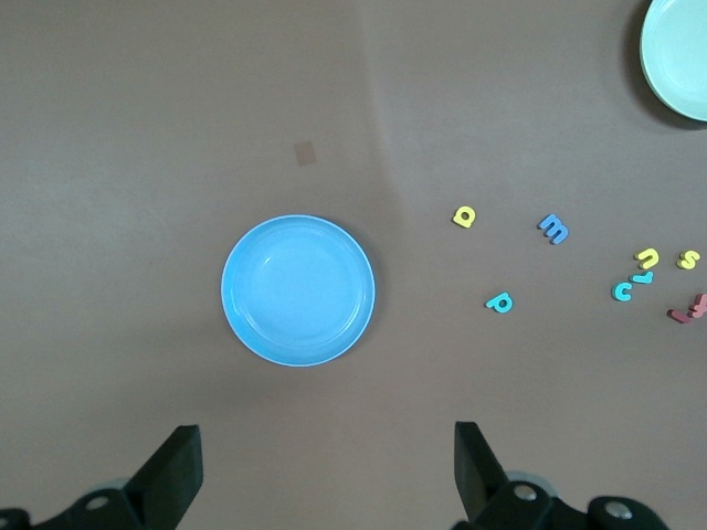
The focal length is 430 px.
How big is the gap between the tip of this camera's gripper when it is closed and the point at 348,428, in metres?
0.457

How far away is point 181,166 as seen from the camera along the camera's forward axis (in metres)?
0.556

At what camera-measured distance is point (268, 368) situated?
0.584 meters

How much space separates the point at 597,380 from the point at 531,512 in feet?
1.885

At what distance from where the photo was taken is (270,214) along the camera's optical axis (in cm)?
56.3

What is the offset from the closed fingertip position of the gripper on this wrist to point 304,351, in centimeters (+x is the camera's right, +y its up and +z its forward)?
(-6.0, -4.7, 40.5)

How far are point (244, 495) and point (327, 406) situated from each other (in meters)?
0.179

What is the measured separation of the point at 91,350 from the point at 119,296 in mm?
88

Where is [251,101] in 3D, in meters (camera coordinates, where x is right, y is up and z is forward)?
(-0.135, 0.216, 0.546)

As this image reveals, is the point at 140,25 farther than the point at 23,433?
No

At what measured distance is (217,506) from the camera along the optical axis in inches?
23.91

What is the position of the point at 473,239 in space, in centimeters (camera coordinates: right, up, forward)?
(15.3, 4.1, 56.4)

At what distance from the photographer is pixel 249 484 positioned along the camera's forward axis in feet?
1.979

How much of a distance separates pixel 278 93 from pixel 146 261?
28.2cm

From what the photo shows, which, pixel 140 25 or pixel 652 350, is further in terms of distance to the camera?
pixel 652 350

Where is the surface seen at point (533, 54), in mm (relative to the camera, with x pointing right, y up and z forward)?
(223, 273, 538)

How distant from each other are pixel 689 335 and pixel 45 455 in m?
0.908

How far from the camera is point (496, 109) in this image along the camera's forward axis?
1.793 feet

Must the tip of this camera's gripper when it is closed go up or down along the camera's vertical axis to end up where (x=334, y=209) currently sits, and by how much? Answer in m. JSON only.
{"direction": "up", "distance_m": 0.142}

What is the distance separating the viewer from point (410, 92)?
0.544 metres

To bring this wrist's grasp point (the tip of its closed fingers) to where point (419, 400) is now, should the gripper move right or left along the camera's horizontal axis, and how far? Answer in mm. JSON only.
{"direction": "right", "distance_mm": 96}

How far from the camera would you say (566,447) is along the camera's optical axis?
59.3 cm

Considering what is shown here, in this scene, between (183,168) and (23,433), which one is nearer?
(183,168)

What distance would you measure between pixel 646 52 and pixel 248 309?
1.959ft

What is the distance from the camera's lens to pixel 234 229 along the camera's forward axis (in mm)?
565
